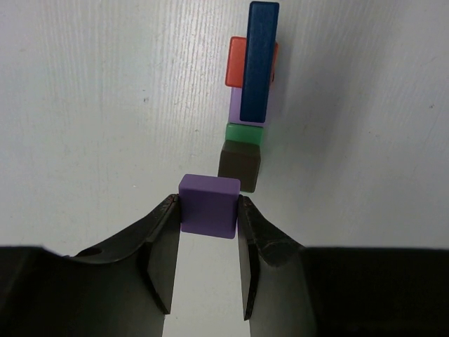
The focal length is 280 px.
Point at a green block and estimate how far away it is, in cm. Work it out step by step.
Location: (237, 133)
Opposite edges: (226, 131), (262, 137)
Span in the image = sqrt((262 - 226)**2 + (137 - 131)**2) = 36 px
Physical span ~ 2.9 cm
Depth = focal length * physical span / span in the image = 280 * 2.9 / 36 = 22.6 cm
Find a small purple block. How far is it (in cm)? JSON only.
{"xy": [208, 198], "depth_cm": 13.5}
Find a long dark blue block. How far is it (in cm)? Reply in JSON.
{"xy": [264, 13], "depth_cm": 13.4}
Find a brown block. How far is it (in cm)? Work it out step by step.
Location: (240, 157)
Opposite edges: (220, 162), (258, 169)
Span in the image = sqrt((258 - 220)**2 + (169 - 162)**2) = 39 px
Physical span ~ 2.8 cm
Depth = focal length * physical span / span in the image = 280 * 2.8 / 39 = 20.1 cm
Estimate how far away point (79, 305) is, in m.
0.050
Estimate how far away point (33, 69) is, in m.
0.248
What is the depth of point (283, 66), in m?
0.224
